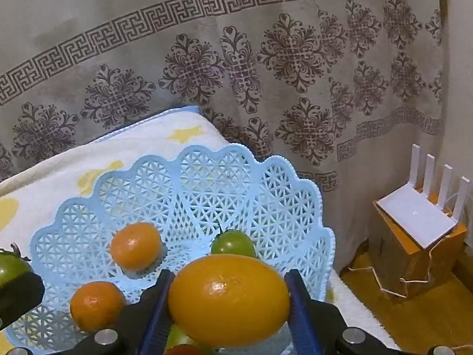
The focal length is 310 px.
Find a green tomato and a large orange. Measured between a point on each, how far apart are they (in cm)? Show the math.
Green tomato: pixel (3, 267), depth ~ 12.9 cm
Large orange: pixel (226, 301), depth ~ 9.6 cm
Difference in the image plane ~ 11.8 cm
Depth difference = 12.9 - 9.6 = 3.3 cm
Straight-line distance = sqrt(difference in the image plane**2 + depth difference**2) = sqrt(11.8**2 + 3.3**2) = 12.3 cm
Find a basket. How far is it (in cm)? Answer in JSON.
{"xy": [201, 192], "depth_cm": 25.7}
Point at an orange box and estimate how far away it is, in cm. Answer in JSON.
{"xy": [396, 258], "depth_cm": 77.9}
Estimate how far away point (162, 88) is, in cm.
53.6
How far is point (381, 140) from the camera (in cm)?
78.0
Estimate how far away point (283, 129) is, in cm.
60.4
